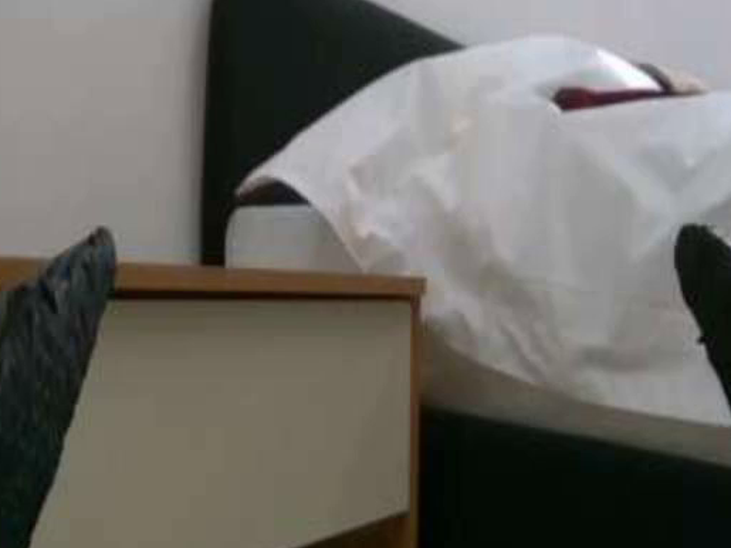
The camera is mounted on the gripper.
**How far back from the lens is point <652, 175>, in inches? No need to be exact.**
22

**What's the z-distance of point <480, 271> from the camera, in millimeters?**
644

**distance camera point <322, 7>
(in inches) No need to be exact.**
43

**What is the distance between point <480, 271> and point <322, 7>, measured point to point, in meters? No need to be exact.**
0.58

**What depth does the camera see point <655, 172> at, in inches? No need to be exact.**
22

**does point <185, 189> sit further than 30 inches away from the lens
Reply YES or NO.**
YES

